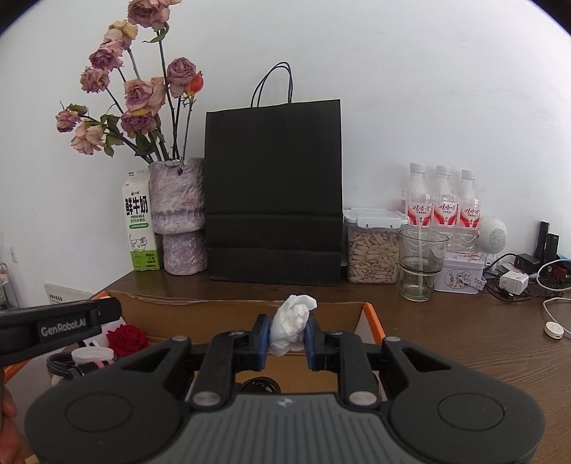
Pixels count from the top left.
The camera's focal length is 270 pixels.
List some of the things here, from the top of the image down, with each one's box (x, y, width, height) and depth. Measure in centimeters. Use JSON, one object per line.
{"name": "dried pink rose", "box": [167, 57, 29, 41], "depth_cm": 33.8}
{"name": "black paper bag", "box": [204, 62, 139, 222], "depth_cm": 44.7}
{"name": "dried pink rose", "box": [125, 77, 41, 39], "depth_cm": 32.9}
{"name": "dried pink rose", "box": [121, 111, 36, 27], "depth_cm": 36.0}
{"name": "dried pink rose", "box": [71, 122, 32, 33], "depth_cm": 36.0}
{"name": "stone flower vase", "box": [149, 158, 58, 117], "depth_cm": 46.8}
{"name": "clear plastic bottle", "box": [401, 163, 31, 64], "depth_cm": 46.3}
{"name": "clear plastic bottle", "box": [430, 165, 28, 76], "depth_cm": 46.0}
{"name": "milk carton", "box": [122, 169, 38, 101], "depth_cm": 55.5}
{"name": "clear plastic bottle", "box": [453, 170, 28, 82], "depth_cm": 46.6}
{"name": "plastic food container", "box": [344, 208, 64, 75], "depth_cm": 44.9}
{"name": "clear glass cup", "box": [397, 228, 52, 73], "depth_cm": 39.1}
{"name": "cardboard box", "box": [109, 291, 275, 102], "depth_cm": 29.8}
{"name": "red rose", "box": [107, 324, 42, 33], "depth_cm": 26.4}

